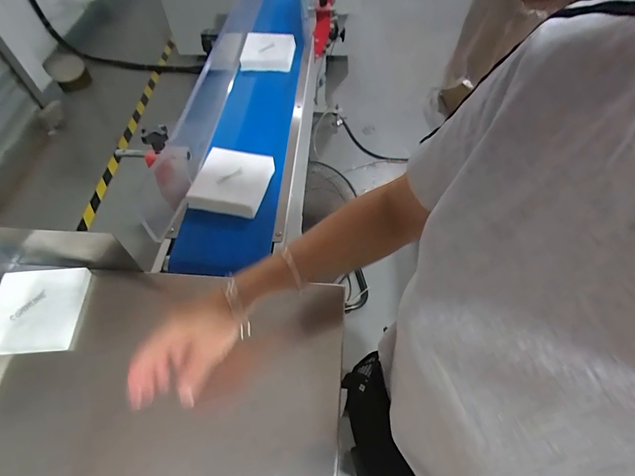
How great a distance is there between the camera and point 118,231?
1729mm

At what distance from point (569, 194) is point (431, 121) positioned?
2.051 meters

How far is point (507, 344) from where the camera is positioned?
19.6 cm

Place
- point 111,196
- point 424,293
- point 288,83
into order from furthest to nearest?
point 111,196
point 288,83
point 424,293

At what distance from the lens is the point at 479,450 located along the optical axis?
20.9cm

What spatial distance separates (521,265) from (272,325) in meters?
0.495

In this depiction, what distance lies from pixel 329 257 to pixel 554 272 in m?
0.258

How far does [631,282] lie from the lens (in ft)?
0.490

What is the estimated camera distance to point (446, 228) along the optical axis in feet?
0.788

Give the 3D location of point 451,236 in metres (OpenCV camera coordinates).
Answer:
(0.089, -0.001, 0.235)

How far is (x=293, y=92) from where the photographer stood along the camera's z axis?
83.3 centimetres

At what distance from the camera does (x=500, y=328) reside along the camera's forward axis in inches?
7.92

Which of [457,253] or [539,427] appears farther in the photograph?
[457,253]

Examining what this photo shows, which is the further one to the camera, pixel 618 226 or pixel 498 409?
pixel 498 409

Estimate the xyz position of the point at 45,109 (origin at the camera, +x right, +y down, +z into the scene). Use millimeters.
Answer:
(-1555, -736, 2035)

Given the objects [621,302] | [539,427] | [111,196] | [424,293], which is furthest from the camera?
[111,196]

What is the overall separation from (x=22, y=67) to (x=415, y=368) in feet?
7.800

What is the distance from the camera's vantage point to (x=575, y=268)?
0.171 m

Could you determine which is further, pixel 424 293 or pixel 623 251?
pixel 424 293

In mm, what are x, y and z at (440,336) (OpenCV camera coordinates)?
(83, 66, 239)

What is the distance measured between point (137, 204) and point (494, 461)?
183.9 cm

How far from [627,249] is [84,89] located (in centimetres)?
279.3

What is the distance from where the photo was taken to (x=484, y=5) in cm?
158.4
